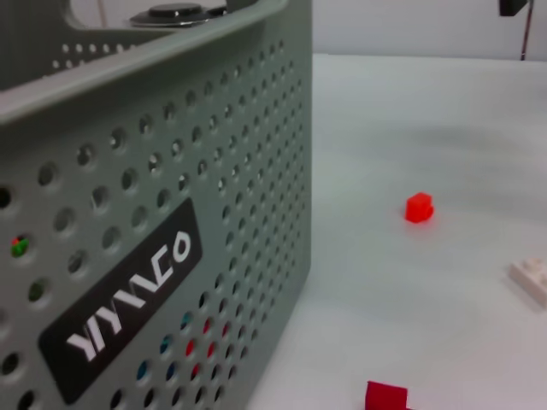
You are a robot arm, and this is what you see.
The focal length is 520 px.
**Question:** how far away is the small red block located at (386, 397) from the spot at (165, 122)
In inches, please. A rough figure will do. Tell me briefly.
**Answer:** Just about 6 inches.

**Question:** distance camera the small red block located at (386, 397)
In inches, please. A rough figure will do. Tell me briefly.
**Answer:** 8 inches from the camera.

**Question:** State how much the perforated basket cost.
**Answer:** Can't tell from the photo.

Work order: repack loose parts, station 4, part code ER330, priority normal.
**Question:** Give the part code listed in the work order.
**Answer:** The part code is ER330.

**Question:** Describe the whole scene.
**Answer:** A grey perforated plastic basket with a black label fills the left side of the view, standing on a white surface. Small red pieces lie on the surface beside it, and a pale object sits at the right edge. Hints of coloured items show through the basket's holes.

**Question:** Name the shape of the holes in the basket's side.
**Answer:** Round.

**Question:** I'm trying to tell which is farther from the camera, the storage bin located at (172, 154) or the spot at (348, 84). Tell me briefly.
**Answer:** The spot at (348, 84) is the farther one.

